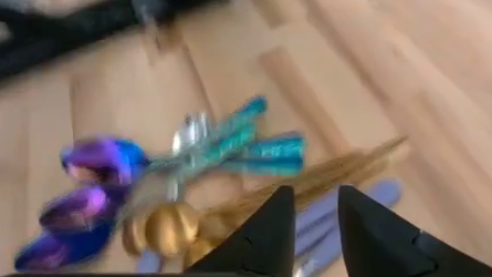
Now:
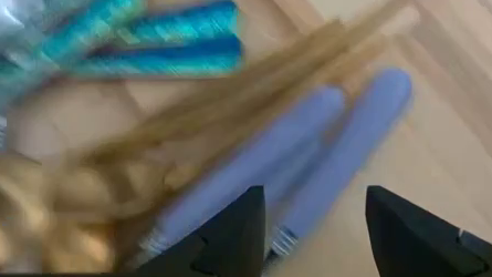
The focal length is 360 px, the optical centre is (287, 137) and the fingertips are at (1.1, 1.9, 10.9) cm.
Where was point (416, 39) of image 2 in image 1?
[408, 163]
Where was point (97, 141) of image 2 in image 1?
[222, 204]
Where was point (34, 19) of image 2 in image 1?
[203, 141]
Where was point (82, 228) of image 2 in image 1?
[209, 245]
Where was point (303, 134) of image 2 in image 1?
[329, 211]
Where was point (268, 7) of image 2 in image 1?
[322, 141]
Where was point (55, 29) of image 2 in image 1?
[212, 146]
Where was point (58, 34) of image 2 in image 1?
[212, 148]
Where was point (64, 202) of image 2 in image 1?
[204, 230]
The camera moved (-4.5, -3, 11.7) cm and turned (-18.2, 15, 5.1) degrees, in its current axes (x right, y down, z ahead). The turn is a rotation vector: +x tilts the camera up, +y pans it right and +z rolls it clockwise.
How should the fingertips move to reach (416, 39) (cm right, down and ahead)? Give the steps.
Match in image 1: (408, 163)
Lens distortion: small
Without the rotation = (408, 163) rotated by (18.2, -15, -5.1) degrees = (308, 41)
Shift in x = 308 − 416 = -108 px
Pixels from centre = 308 − 287 = 21 px
Depth = (focal length × move right − pixels from centre × move ahead) / shift = (360 × (-4.5) − 21 × 11.7) / (-108) = (-1620 − 245.7) / (-108) = -1865.7 / (-108) = 17.3 cm
Right of the camera = (x − centre x) × depth / focal length = (416 − 287) × 17.3 / 360 = 6.2 cm
Down from the camera = (y − centre y) × depth / focal length = (39 − 137) × 17.3 / 360 = -4.7 cm
Offset = (right, down, depth) − fingertips = (6.2, -4.7, 17.3) − (1.1, 1.9, 10.9) = (5.1, -6.6, 6.4) cm
Would closing now pinch that exact spot? no
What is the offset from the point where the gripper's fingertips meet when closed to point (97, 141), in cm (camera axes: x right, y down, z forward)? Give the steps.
Match in image 1: (222, 204)
Lens distortion: small
Without the rotation = (222, 204) rotated by (18.2, -15, -5.1) degrees = (120, 99)
Shift in y = 99 − 141 = -42 px
Pixels from centre = 99 − 137 = -38 px
Depth = (focal length × move down − pixels from centre × move ahead) / shift = (360 × (-3) − (-38) × 11.7) / (-42) = (-1080 − (-444.6)) / (-42) = -635.4 / (-42) = 15.1 cm
Right of the camera = (x − centre x) × depth / focal length = (97 − 287) × 15.1 / 360 = -8.0 cm
Down from the camera = (y − centre y) × depth / focal length = (141 − 137) × 15.1 / 360 = 0.2 cm
Offset = (right, down, depth) − fingertips = (-8.0, 0.2, 15.1) − (1.1, 1.9, 10.9) = (-9.1, -1.7, 4.2) cm
Would closing now pinch that exact spot? no
